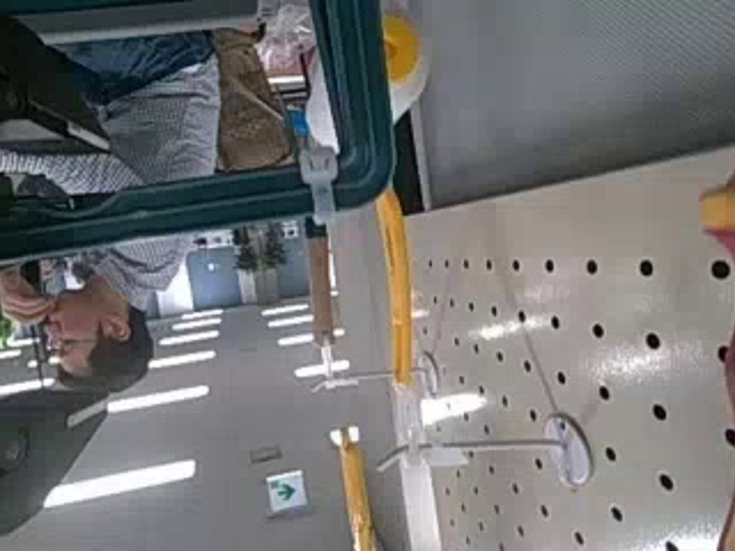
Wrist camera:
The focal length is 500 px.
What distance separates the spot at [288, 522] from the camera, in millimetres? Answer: 2760 mm
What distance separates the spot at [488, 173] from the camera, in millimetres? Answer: 353 mm
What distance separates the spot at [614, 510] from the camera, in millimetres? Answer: 243 mm
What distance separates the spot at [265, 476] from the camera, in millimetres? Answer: 3199 mm
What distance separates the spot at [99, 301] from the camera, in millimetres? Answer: 994 mm
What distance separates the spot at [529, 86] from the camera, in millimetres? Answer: 297 mm
